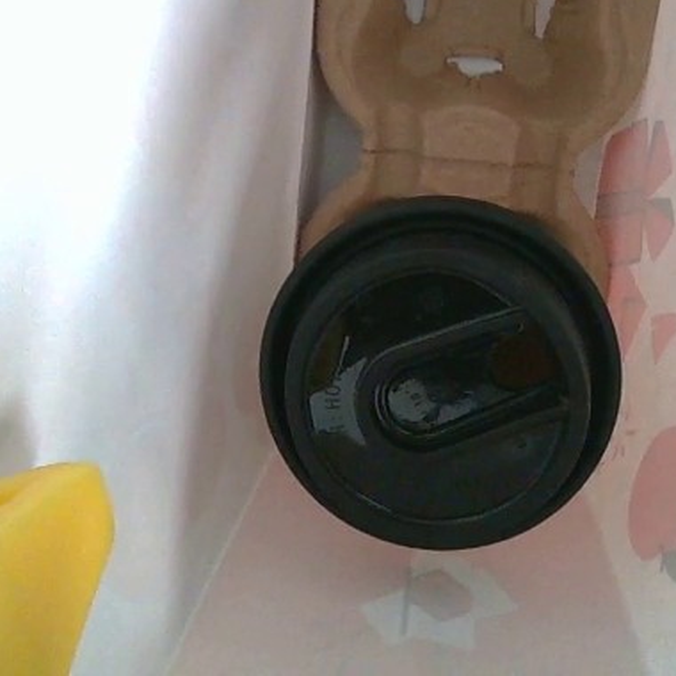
- If the robot turns its camera a little to the left, does the brown pulp carrier near 482,18 move toward the middle of the view?
A) no
B) yes
- A
- Is it true that the takeout coffee near 440,367 is closer to the camera than the brown pulp carrier near 482,18?
A) no
B) yes
- B
- Compared with the brown pulp carrier near 482,18, does the takeout coffee near 440,367 need the focus ring turned more toward minimum focus?
A) yes
B) no
- A
